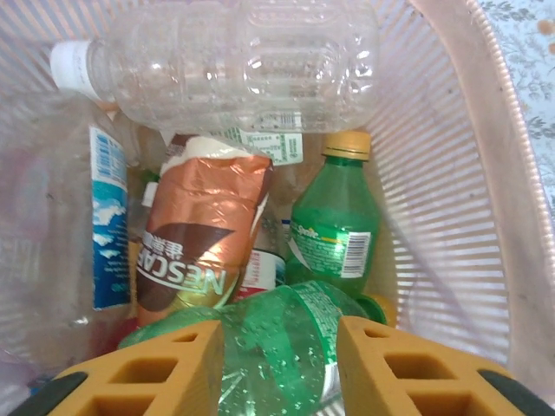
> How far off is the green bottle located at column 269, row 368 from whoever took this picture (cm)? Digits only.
14.5
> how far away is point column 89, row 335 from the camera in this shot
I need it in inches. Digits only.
6.4
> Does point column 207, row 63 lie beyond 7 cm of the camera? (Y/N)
Y.
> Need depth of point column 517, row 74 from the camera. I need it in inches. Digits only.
21.0
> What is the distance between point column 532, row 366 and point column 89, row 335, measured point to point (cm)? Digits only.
19.3
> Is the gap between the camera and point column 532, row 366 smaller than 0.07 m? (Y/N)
N.
